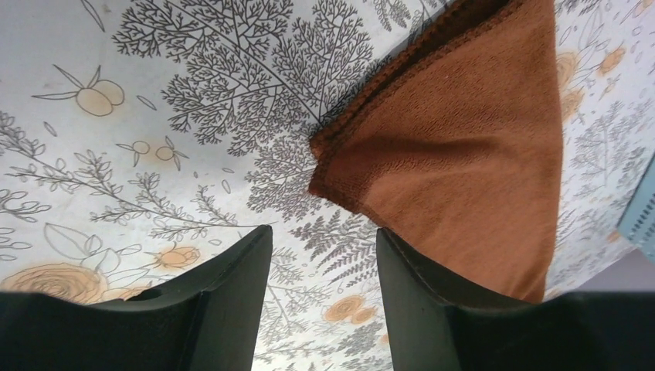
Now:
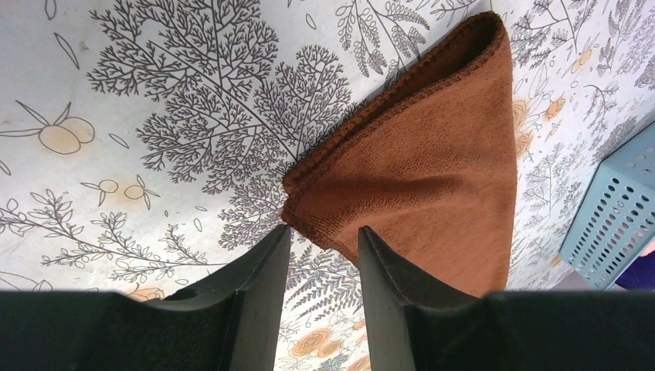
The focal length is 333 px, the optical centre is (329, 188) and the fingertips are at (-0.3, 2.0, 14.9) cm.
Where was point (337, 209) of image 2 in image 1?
[364, 174]
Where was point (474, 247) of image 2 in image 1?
[515, 217]
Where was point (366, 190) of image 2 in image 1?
[393, 153]
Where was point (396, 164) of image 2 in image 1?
[424, 125]
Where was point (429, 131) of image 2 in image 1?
[458, 89]
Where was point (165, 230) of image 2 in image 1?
[196, 191]
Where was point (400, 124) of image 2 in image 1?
[426, 81]
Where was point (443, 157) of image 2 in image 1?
[476, 117]
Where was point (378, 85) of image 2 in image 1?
[401, 39]
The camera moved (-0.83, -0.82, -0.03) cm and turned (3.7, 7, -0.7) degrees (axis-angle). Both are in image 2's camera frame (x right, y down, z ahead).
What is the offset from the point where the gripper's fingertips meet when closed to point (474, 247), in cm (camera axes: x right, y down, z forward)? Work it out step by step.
In image 1: (515, 217)
Lens distortion: small
Corrected for the turn = (515, 217) rotated by (-3.7, -7, 0.7) degrees = (465, 238)
Disparity in x = 465 - 474 = -9 px, too small to triangulate
Depth by eye ≈ 32.7 cm
Right of the camera ≈ 14.4 cm
Down from the camera ≈ 5.8 cm
From the fingertips = (right, down, depth) - fingertips = (14.4, 5.8, 32.7) - (-0.3, 2.0, 14.9) = (14.7, 3.8, 17.8) cm
Between the fingers? no
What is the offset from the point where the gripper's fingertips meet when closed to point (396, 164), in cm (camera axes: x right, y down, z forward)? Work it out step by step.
In image 1: (424, 125)
Lens distortion: small
Corrected for the turn = (424, 125) rotated by (-3.7, -7, 0.7) degrees = (381, 149)
Disparity in x = 381 - 396 = -15 px
Pixels from centre = 381 - 329 = 52 px
Depth = (focal length * move right - pixels from centre * move ahead) / disparity = (333 * (-0.83) - 52 * (-0.03)) / (-15) = (-276.39 - (-1.56)) / (-15) = -274.83 / (-15) = 18.3 cm
Right of the camera = (x - centre x) * depth / focal length = (396 - 329) * 18.3 / 333 = 3.7 cm
Down from the camera = (y - centre y) * depth / focal length = (164 - 188) * 18.3 / 333 = -1.3 cm
From the fingertips = (right, down, depth) - fingertips = (3.7, -1.3, 18.3) - (-0.3, 2.0, 14.9) = (4.0, -3.3, 3.4) cm
Between the fingers? no
